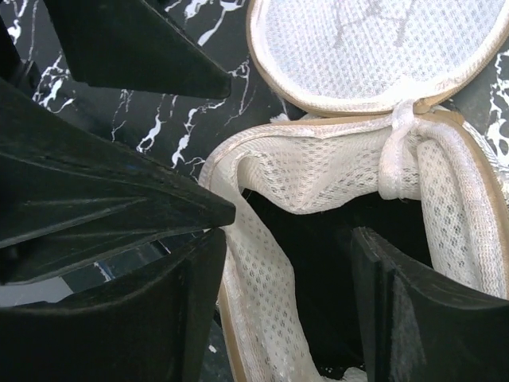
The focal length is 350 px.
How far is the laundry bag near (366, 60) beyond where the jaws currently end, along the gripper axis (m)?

The laundry bag near (366, 60) is 0.103 m ahead.

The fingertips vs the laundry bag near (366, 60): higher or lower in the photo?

The fingertips are lower in the photo.

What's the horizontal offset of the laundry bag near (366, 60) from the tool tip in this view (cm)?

Something like 4.4 cm to the right.

